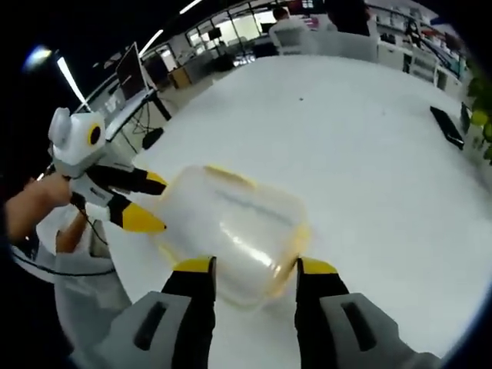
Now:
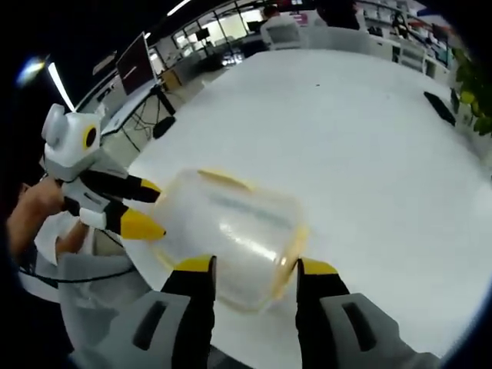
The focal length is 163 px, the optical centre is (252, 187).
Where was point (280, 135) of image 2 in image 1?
[240, 164]
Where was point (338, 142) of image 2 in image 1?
[297, 177]
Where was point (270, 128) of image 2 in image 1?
[233, 154]
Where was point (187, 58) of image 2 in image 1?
[199, 56]
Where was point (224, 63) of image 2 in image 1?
[235, 63]
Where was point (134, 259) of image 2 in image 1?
[114, 261]
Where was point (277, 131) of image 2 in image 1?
[238, 158]
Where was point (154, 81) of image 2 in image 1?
[146, 91]
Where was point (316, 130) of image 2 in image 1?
[277, 159]
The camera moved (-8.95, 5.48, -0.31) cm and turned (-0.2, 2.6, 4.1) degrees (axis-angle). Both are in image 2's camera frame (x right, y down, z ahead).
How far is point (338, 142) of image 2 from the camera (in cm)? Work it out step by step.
Same point in image 1: (297, 177)
Lens distortion: too large to triangulate
Depth ~ 23.9 cm
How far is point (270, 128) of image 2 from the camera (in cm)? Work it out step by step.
Same point in image 1: (233, 154)
Lens distortion: small
With the camera's turn undone = (233, 154) rotated by (0.2, -2.6, -4.1) degrees = (223, 155)
Shift in x = 223 - 270 = -47 px
Pixels from centre = 223 - 252 = -29 px
Depth = (focal length * move right - pixels from centre * move ahead) / shift = (163 * (-8.95) - (-29) * (-0.31)) / (-47) = (-1458.85 - 8.99) / (-47) = -1467.84 / (-47) = 31.2 cm
